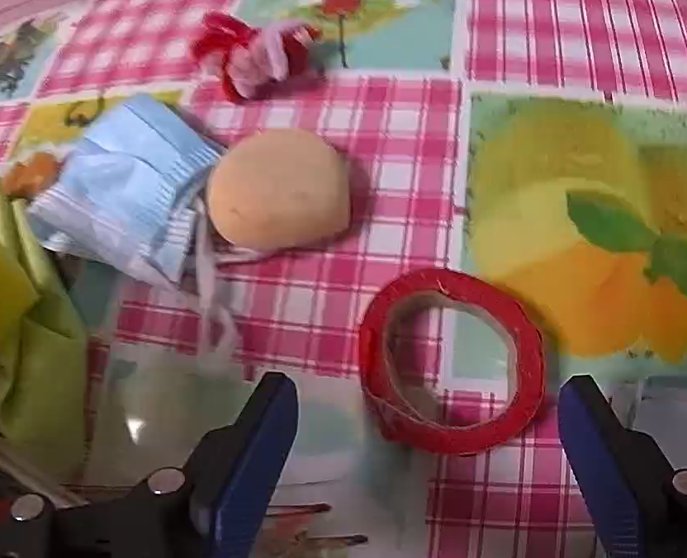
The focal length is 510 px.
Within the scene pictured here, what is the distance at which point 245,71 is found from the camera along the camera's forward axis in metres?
0.192

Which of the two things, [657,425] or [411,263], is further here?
[411,263]

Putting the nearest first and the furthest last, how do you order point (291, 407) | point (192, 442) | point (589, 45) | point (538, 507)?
point (291, 407)
point (538, 507)
point (192, 442)
point (589, 45)

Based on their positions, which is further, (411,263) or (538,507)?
(411,263)

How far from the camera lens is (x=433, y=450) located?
0.446ft

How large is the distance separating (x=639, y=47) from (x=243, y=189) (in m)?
0.182

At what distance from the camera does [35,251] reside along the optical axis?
0.193m

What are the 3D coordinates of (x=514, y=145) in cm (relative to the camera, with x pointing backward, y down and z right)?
(-17.8, -5.0, 6.3)

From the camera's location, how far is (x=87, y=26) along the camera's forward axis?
26.4cm

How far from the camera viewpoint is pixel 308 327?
16.8cm

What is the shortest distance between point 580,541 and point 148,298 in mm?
170

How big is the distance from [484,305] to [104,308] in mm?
144

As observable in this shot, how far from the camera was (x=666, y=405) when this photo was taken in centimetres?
12.9

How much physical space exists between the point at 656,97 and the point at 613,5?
61 millimetres

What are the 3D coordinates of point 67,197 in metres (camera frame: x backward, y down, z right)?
(-0.182, -0.030, -0.113)

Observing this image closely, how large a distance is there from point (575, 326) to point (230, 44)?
175 mm

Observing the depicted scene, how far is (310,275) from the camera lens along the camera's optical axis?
17.4 cm

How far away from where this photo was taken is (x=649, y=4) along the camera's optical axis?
19.1 centimetres

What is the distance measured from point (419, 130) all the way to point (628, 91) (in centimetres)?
9.2

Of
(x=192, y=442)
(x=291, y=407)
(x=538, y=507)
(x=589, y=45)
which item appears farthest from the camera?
(x=589, y=45)

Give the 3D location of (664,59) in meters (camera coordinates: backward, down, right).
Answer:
(-0.179, -0.099, 0.141)

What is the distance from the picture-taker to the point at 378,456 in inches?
5.88
